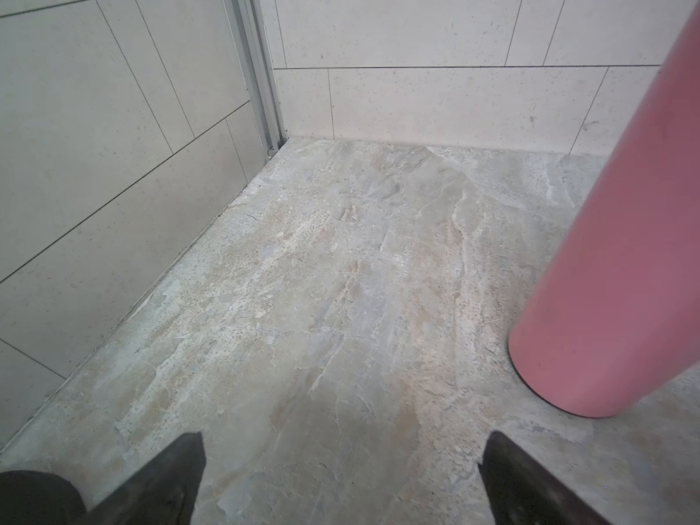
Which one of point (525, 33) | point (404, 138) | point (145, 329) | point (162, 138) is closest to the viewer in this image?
point (145, 329)

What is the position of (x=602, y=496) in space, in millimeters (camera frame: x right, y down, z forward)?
(119, 103, 137)

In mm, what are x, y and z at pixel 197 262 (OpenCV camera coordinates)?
(-140, 0, 265)

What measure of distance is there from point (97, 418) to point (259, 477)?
0.369 feet

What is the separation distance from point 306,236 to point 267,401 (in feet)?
0.47

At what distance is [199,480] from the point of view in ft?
0.28

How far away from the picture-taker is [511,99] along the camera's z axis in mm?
359

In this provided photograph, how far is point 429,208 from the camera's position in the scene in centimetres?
29.2

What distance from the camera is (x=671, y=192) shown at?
3.66 inches

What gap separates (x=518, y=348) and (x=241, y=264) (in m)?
0.22

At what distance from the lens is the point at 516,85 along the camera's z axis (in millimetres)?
350

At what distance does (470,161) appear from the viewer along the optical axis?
1.129 feet

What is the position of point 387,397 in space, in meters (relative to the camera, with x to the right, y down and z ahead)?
(0.022, 0.077, 0.174)

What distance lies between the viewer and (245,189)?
13.43 inches

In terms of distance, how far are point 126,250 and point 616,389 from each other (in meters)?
0.37

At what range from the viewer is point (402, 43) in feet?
1.18

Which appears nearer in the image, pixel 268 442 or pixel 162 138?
pixel 268 442

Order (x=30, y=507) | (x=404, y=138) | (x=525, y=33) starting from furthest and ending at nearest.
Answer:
1. (x=404, y=138)
2. (x=525, y=33)
3. (x=30, y=507)

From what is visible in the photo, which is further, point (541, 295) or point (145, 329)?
point (145, 329)

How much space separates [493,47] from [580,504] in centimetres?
39.9

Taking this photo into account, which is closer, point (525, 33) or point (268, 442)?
point (268, 442)

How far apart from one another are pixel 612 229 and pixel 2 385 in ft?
1.22

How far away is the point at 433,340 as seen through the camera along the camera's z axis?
0.647ft
